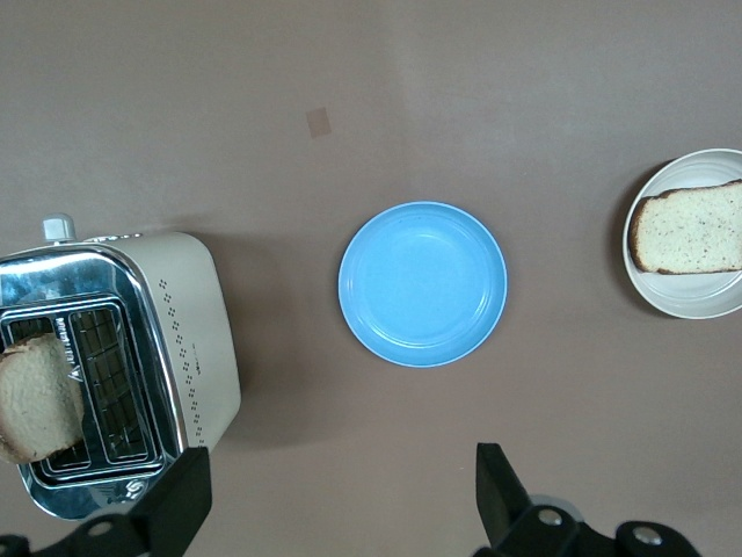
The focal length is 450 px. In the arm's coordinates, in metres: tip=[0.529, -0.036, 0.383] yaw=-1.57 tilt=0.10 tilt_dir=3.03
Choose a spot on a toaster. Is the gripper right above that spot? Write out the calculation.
Toaster: pixel (115, 360)
Going straight down, the gripper lands at: (369, 274)
Gap right in the image ≈ -0.229 m
Gap up in the image ≈ -0.048 m
Image right, in the arm's axes = (cos(yaw), sin(yaw)) = (cos(-1.57), sin(-1.57)) = (0.001, -1.000)
Image up, in the arm's axes = (-sin(yaw), cos(yaw)) = (1.000, 0.001)
Move = gap right × image right + gap up × image up = -0.229 × (0.001, -1.000) + (-0.048) × (1.000, 0.001) = (-0.048, 0.229) m
New position = tip + move = (0.529, -0.036) + (-0.048, 0.229) = (0.481, 0.193) m
Length of the move = √((-0.048)² + 0.229²) = 0.234 m
Lined up (within 0.02 m)? 0.234 ≥ 0.02, so no
